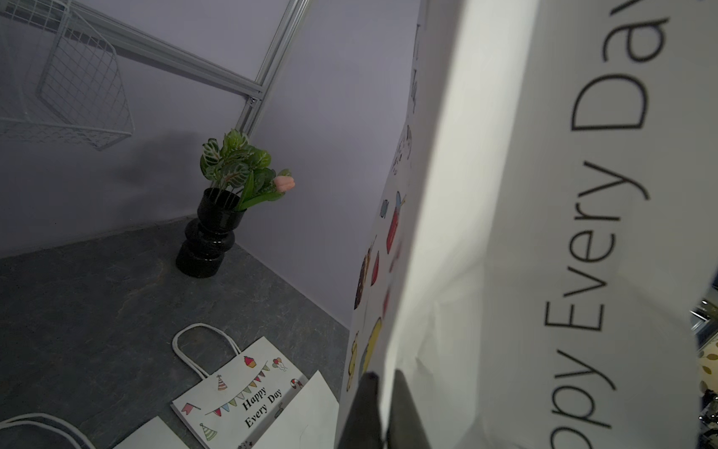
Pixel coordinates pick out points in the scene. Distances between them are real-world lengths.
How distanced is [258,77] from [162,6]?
11.56 inches

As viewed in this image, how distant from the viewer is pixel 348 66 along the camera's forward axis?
750 millimetres

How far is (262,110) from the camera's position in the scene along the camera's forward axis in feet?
2.700

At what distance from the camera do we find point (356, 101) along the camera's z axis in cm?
75.6

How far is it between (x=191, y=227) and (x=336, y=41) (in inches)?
22.06

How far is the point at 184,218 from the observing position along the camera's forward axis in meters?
0.827

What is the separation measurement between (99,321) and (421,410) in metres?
0.596

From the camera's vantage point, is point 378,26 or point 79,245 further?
point 378,26

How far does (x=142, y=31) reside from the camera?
0.501 meters

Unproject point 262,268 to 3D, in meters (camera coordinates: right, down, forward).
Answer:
(-0.273, 0.118, 0.832)

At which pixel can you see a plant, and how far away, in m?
(212,234), 0.651 m

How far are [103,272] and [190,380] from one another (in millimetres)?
266

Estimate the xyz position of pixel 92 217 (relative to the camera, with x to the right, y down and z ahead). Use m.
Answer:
(-0.540, -0.012, 0.611)

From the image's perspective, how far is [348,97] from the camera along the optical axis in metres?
0.760

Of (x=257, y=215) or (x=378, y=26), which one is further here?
(x=257, y=215)

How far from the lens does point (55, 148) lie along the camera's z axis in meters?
0.493

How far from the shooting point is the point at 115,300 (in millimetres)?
535

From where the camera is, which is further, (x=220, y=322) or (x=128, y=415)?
(x=220, y=322)
